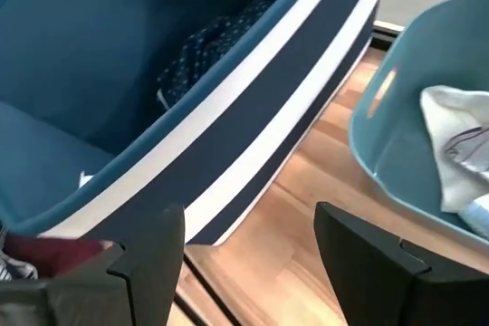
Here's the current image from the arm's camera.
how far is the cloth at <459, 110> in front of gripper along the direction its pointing 20.9 centimeters
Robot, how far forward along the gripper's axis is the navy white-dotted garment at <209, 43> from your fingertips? 32.8 centimeters
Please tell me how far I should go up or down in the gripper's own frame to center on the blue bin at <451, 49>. up 6.1 centimeters
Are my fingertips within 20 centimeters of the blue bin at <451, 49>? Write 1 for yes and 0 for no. 0
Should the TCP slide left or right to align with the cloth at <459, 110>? right
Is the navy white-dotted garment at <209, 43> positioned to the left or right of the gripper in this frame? left
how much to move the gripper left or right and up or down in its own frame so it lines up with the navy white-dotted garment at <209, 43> left 3.5 centimeters and up 6.9 centimeters
